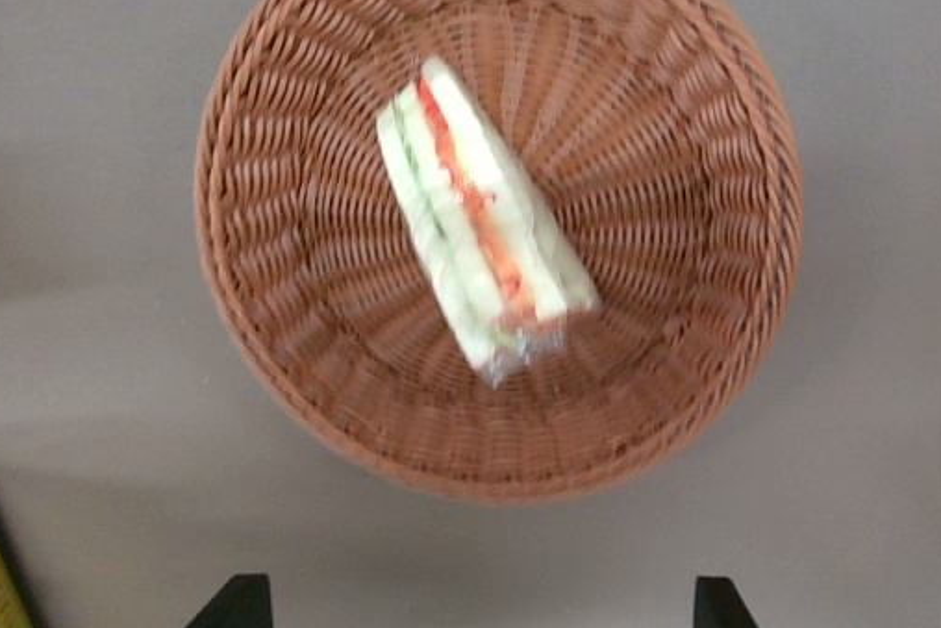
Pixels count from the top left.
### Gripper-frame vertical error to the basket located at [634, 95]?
up 14.8 centimetres

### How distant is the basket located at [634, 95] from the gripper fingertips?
about 27.1 centimetres

